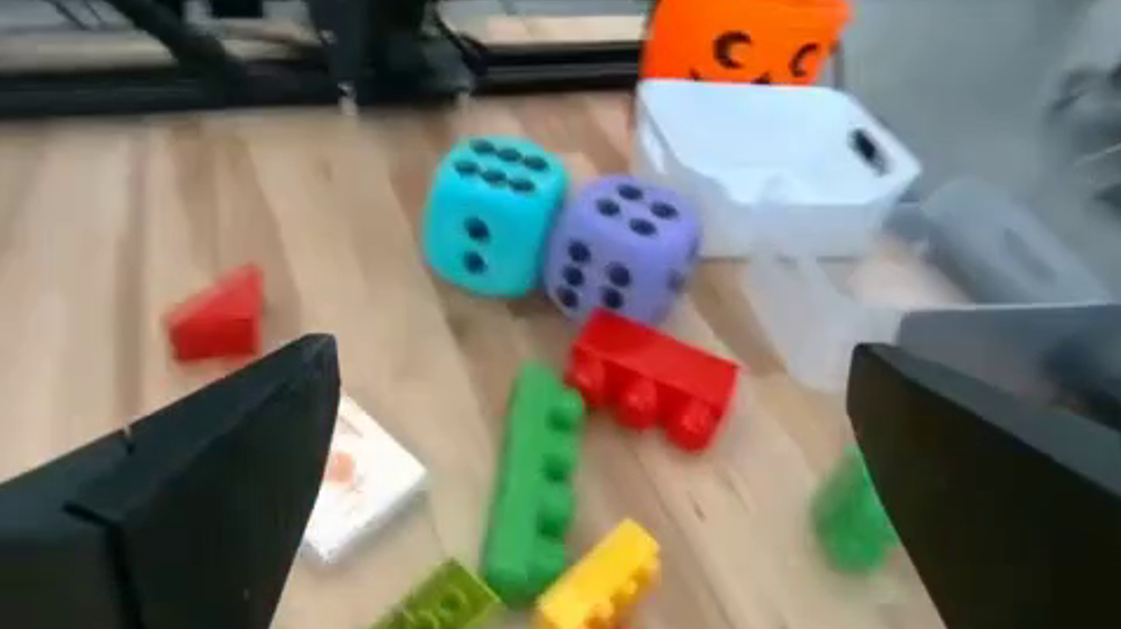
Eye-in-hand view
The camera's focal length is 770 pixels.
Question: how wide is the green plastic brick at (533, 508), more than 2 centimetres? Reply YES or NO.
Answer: YES

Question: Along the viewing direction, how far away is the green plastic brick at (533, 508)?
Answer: 366 millimetres

